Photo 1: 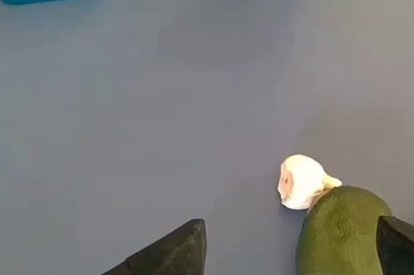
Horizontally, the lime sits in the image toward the right.
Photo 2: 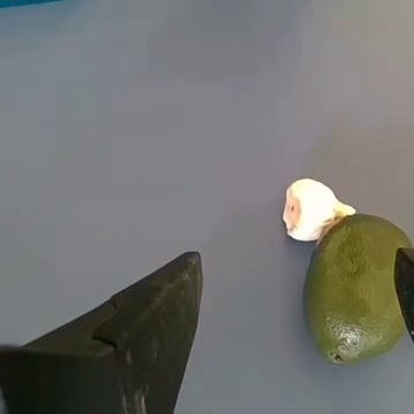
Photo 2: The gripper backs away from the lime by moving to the left.
